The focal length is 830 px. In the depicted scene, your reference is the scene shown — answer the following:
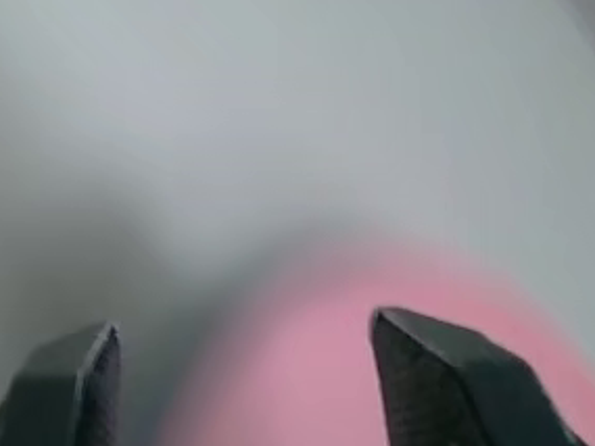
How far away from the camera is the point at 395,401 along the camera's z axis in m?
0.097

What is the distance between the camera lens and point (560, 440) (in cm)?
7.1

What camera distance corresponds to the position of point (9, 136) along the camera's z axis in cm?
19.2

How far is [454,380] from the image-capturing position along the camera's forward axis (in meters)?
0.077

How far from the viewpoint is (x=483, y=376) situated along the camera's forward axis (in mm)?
76

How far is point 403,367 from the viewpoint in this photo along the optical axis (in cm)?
9.2

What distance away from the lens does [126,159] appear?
0.708ft
